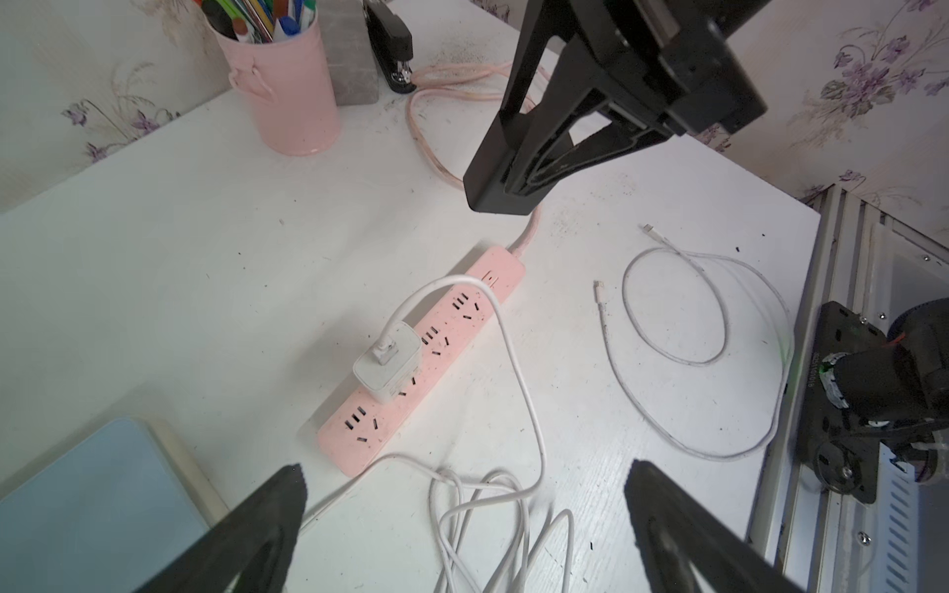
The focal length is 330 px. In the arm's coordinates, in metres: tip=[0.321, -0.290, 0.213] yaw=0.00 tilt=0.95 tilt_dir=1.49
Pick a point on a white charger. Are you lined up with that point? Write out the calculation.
White charger: pixel (388, 361)
Where the gripper would land if lowered vertically: (442, 477)
Offset right in the image ≈ -0.041 m
Offset up in the image ≈ 0.064 m
Image right, in the arm's axes = (cos(yaw), sin(yaw)) = (cos(0.00), sin(0.00)) = (1.000, 0.000)
Image up, in the arm's axes = (-sin(yaw), cos(yaw)) = (0.000, 1.000)
Move = offset right × image right + offset up × image up = -0.041 × (1.000, 0.000) + 0.064 × (0.000, 1.000) = (-0.041, 0.064) m
New position = tip + move = (0.321, -0.290) + (-0.041, 0.064) = (0.280, -0.226) m
Length of the move = √((-0.041)² + 0.064²) = 0.076 m
Lined up (within 0.02 m)? 0.076 ≥ 0.02, so no
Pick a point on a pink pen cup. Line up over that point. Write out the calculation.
Pink pen cup: pixel (287, 87)
Where the gripper would land if lowered vertically: (442, 477)
Offset right in the image ≈ -0.162 m
Offset up in the image ≈ 0.312 m
Image right, in the arm's axes = (cos(yaw), sin(yaw)) = (cos(0.00), sin(0.00)) = (1.000, 0.000)
Image up, in the arm's axes = (-sin(yaw), cos(yaw)) = (0.000, 1.000)
Move = offset right × image right + offset up × image up = -0.162 × (1.000, 0.000) + 0.312 × (0.000, 1.000) = (-0.162, 0.312) m
New position = tip + move = (0.321, -0.290) + (-0.162, 0.312) = (0.159, 0.022) m
Length of the move = √((-0.162)² + 0.312²) = 0.352 m
Lined up before moving (within 0.02 m)? 0.352 ≥ 0.02, so no
